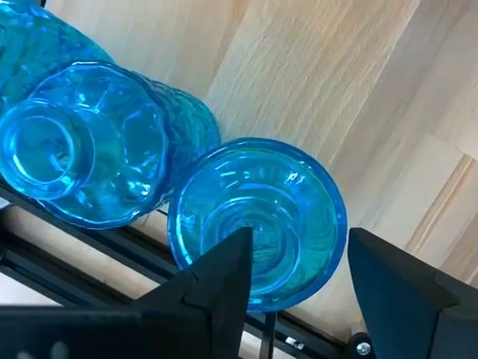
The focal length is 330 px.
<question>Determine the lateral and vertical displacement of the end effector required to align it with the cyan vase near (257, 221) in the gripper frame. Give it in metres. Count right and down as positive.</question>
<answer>[-0.016, -0.004]</answer>
